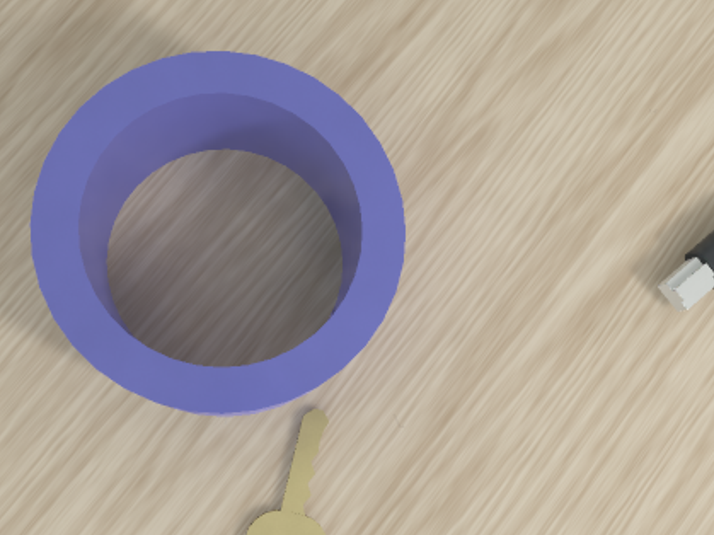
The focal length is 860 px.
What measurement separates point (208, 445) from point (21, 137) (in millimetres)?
116

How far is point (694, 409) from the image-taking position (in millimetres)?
291

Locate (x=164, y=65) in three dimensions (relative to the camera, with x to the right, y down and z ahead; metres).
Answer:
(-0.053, -0.055, 0.240)

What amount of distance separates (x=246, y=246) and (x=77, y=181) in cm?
6.6

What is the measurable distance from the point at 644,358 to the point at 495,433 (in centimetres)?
6.0

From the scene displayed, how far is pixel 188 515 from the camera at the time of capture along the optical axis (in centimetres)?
26.3

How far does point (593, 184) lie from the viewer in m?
0.302

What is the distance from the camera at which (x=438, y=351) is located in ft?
0.930

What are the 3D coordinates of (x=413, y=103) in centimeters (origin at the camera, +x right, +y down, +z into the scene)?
(1.9, -5.6, 29.9)

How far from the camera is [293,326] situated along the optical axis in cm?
27.9

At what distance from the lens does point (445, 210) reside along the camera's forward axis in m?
0.293

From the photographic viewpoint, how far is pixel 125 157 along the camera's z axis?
25.2cm

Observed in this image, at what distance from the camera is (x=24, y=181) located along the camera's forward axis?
277 millimetres

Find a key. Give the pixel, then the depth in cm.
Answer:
(288,529), 26.3 cm
